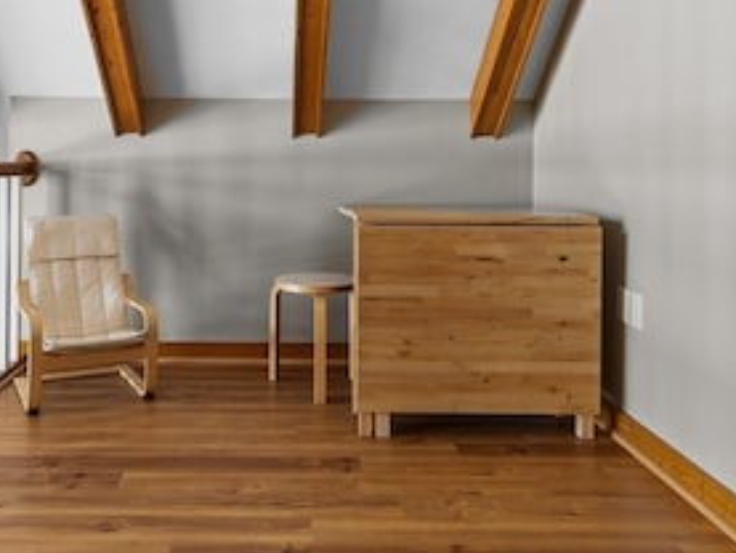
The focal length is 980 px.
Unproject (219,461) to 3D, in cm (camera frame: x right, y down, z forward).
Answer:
(-48, 59, 321)

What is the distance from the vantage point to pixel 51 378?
404 centimetres

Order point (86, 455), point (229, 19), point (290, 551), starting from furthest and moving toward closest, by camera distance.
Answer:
point (229, 19), point (86, 455), point (290, 551)

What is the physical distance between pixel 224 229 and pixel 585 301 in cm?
197

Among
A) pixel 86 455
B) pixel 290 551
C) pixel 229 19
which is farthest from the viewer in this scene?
pixel 229 19

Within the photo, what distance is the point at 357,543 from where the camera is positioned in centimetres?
258

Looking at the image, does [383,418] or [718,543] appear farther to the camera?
[383,418]

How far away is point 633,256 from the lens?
345 cm

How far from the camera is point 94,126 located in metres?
4.68

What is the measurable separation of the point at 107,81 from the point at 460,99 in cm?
173

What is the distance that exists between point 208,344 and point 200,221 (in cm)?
60

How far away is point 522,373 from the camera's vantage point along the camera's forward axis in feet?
11.6

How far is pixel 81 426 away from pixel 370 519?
51.9 inches

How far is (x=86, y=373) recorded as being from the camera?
12.8 ft

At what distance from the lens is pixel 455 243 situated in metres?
3.47

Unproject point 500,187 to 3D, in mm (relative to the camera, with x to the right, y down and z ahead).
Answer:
(652, -450, 4940)

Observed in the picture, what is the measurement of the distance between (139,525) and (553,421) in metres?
1.76

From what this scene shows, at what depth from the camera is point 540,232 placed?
3498mm

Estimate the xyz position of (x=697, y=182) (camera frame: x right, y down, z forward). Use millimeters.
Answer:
(939, -278, 2906)

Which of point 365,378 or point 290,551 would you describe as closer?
point 290,551

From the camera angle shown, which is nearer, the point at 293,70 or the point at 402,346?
the point at 402,346

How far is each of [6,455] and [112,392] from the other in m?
0.92

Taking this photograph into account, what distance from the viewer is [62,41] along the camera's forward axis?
4195 millimetres
